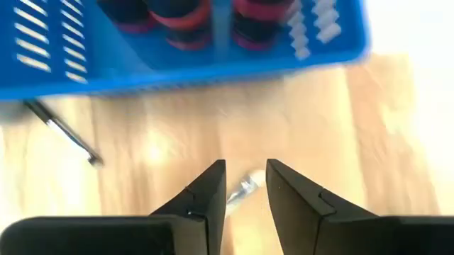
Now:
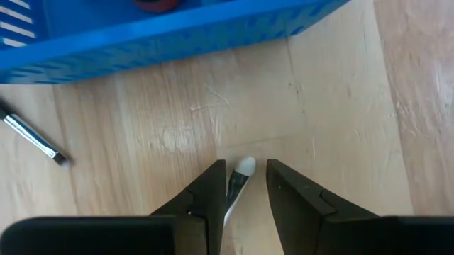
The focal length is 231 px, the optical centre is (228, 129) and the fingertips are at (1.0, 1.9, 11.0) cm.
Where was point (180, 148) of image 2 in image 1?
[192, 155]
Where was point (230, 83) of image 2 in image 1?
[236, 108]
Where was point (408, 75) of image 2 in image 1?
[367, 114]
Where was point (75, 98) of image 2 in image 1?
[109, 109]
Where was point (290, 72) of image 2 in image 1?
[282, 104]
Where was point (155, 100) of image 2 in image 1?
[176, 117]
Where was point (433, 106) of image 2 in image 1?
[382, 135]
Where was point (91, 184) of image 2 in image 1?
[117, 183]
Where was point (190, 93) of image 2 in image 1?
[204, 113]
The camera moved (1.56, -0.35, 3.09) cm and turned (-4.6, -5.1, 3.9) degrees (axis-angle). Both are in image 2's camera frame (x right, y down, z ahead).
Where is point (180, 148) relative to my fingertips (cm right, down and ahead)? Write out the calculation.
Match in image 1: (192, 155)
Lens distortion: small
Corrected for the turn = (192, 155) rotated by (4.6, 5.1, -3.9) degrees = (214, 138)
Shift in x = 214 - 180 = 34 px
Pixels from centre = 214 - 228 = -14 px
Depth = (focal length · move right - pixels from centre · move ahead) / shift = (231 · 1.56 - (-14) · 3.09) / 34 = (360.36 - (-43.26)) / 34 = 403.62 / 34 = 11.9 cm
Right of the camera = (x - centre x) · depth / focal length = (180 - 228) · 11.9 / 231 = -2.5 cm
Down from the camera = (y - centre y) · depth / focal length = (148 - 129) · 11.9 / 231 = 1.0 cm
Offset = (right, down, depth) - fingertips = (-2.5, 1.0, 11.9) - (1.0, 1.9, 11.0) = (-3.5, -0.9, 0.9) cm
Between the fingers? maybe
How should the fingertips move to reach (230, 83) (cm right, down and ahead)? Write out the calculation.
Match in image 1: (236, 108)
Lens distortion: small
Corrected for the turn = (236, 108) rotated by (4.6, 5.1, -3.9) degrees = (255, 88)
Shift in x = 255 - 230 = 25 px
Pixels from centre = 255 - 228 = 27 px
Depth = (focal length · move right - pixels from centre · move ahead) / shift = (231 · 1.56 - 27 · 3.09) / 25 = (360.36 - 83.43) / 25 = 276.93 / 25 = 11.1 cm
Right of the camera = (x - centre x) · depth / focal length = (230 - 228) · 11.1 / 231 = 0.1 cm
Down from the camera = (y - centre y) · depth / focal length = (83 - 129) · 11.1 / 231 = -2.2 cm
Offset = (right, down, depth) - fingertips = (0.1, -2.2, 11.1) - (1.0, 1.9, 11.0) = (-0.9, -4.1, 0.1) cm
Between the fingers? no
